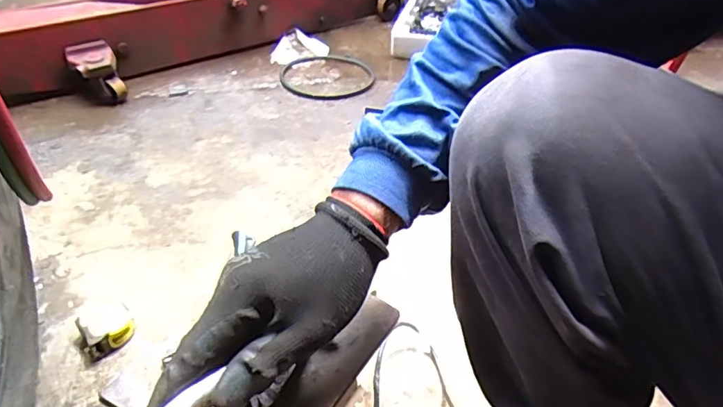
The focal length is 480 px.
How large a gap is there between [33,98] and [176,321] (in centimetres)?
76.2

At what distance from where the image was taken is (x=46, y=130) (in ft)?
3.651

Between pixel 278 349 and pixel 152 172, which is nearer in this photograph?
pixel 278 349

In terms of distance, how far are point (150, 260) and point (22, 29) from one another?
714 mm

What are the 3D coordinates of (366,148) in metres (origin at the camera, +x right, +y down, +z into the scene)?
(0.004, -0.041, 0.360)

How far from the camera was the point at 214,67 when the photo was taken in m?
1.458

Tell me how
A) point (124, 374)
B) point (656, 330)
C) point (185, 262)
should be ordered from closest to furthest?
point (656, 330) < point (124, 374) < point (185, 262)

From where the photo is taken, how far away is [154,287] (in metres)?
0.797

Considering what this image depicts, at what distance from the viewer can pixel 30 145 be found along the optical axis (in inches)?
41.89

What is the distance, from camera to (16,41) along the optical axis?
113.1 centimetres

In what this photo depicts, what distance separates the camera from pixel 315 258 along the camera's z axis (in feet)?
1.044

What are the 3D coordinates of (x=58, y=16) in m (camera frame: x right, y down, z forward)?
(-0.728, -0.451, 1.182)

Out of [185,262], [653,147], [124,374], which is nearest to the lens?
[653,147]

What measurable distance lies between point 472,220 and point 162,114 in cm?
111.5

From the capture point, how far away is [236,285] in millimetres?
299

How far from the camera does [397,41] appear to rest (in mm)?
1583

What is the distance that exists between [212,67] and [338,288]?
1.298m

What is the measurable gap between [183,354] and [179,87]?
1.198 metres

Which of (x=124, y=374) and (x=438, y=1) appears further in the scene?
(x=438, y=1)

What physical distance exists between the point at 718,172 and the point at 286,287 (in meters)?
0.255

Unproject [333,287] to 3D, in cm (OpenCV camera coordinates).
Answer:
(-1.8, 5.6, 31.8)

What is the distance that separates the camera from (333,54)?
159.8 cm

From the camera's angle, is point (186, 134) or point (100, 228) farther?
point (186, 134)
